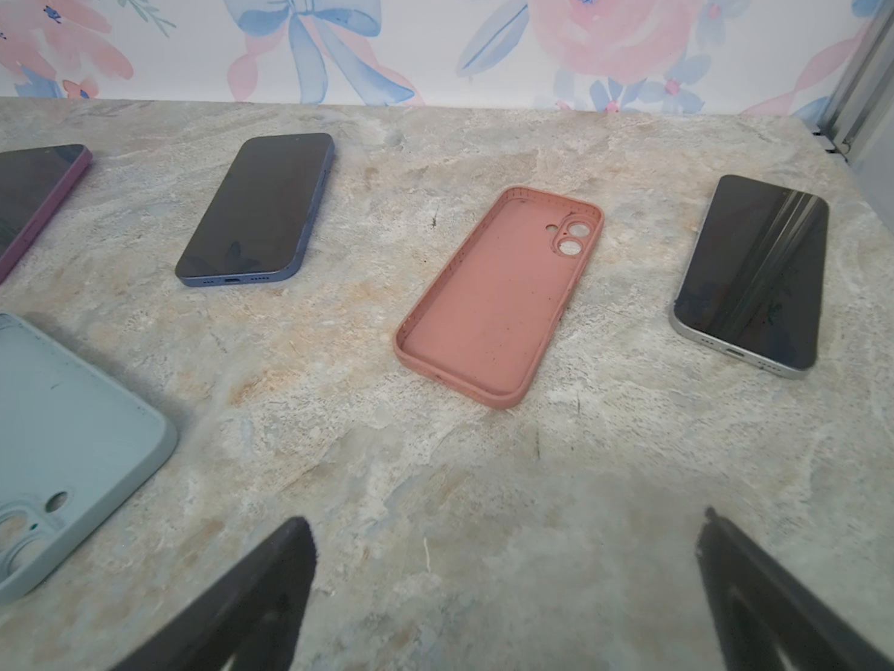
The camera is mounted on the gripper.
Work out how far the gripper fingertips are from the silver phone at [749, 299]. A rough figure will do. I estimate 20 cm.
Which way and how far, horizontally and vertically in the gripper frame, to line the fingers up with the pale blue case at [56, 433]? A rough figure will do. The gripper should go 21 cm left and 4 cm down.
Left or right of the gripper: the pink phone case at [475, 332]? Confirmed: left.
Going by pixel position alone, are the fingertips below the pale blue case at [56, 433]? Yes.
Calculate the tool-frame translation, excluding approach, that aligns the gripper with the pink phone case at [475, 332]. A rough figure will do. Go 2 cm left and 2 cm down.
